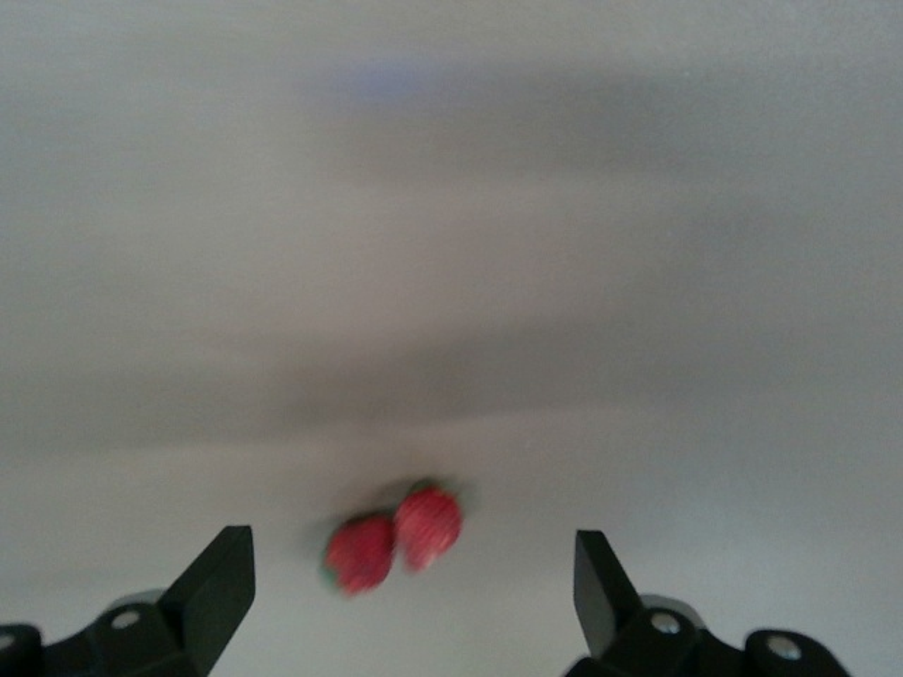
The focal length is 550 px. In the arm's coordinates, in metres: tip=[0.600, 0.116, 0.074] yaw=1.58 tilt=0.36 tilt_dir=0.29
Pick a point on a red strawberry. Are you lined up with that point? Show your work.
Red strawberry: at (428, 515)
Where the gripper would land: (409, 402)
Error right in the picture ≈ 0.006 m
Error up in the picture ≈ -0.047 m
Picture right, in the arm's axes = (cos(yaw), sin(yaw)) = (cos(1.58), sin(1.58)) = (-0.009, 1.000)
Picture up, in the arm's axes = (-sin(yaw), cos(yaw)) = (-1.000, -0.009)
Move = error right * picture right + error up * picture up = 0.006 * (-0.009, 1.000) + (-0.047) * (-1.000, -0.009) = (0.047, 0.006) m
Target = tip + move = (0.600, 0.116) + (0.047, 0.006) = (0.647, 0.122) m
Distance to move = sqrt(0.047^2 + 0.006^2) = 0.047 m
Lined up (within 0.02 m)? 0.047 >= 0.02, so no
